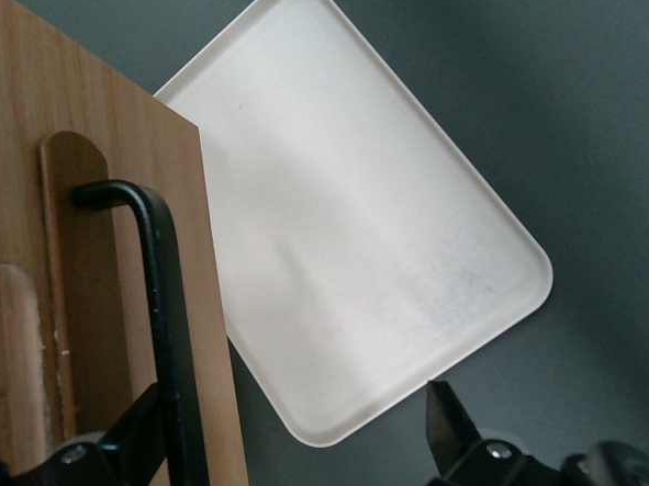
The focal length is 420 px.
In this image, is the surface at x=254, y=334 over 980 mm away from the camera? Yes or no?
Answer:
No.
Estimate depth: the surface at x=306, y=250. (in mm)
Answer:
Depth: 399 mm.
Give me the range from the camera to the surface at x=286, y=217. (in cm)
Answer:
Roughly 40.6 cm from the viewpoint.
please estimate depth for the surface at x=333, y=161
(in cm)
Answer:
It's roughly 39.8 cm from the lens.
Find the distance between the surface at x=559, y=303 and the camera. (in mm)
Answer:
About 344 mm.
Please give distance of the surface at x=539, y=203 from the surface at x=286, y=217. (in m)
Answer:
About 0.223 m apart.
